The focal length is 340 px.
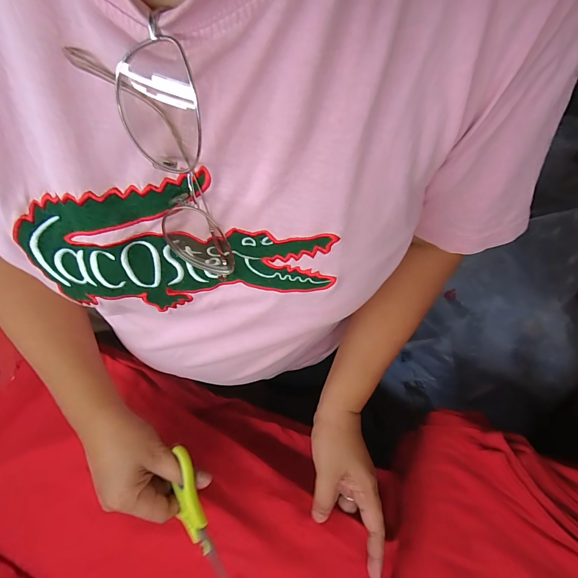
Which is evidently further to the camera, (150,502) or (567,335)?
(567,335)

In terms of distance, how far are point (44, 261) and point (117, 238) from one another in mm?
63

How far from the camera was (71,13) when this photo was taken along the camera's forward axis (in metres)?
0.142

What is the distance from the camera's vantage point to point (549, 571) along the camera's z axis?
371mm

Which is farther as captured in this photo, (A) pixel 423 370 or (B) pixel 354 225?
(A) pixel 423 370

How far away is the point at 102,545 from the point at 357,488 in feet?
1.112

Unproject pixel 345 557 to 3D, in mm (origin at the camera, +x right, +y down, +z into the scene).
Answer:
(60, 287, 353)

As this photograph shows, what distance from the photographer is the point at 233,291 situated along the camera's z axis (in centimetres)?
24.5

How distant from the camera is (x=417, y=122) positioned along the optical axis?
0.192 metres

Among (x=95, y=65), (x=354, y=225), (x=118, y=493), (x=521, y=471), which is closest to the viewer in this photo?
(x=95, y=65)

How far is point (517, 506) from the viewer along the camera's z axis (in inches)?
15.52

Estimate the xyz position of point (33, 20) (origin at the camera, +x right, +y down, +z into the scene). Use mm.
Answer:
(-107, -112, 142)

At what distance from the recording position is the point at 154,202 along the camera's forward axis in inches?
7.77

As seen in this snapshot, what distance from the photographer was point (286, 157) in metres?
0.184

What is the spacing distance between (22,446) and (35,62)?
51.3 cm

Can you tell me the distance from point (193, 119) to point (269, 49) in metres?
0.048

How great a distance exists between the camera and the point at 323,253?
0.221 metres

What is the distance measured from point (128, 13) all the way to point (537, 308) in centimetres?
87.7

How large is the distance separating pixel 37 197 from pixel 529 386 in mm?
920

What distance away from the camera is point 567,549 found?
0.372 meters

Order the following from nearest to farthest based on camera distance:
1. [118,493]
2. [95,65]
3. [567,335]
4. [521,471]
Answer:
[95,65], [118,493], [521,471], [567,335]

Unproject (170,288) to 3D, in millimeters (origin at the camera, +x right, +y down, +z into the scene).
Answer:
(-86, 0, 242)

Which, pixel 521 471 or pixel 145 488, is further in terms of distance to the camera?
pixel 521 471
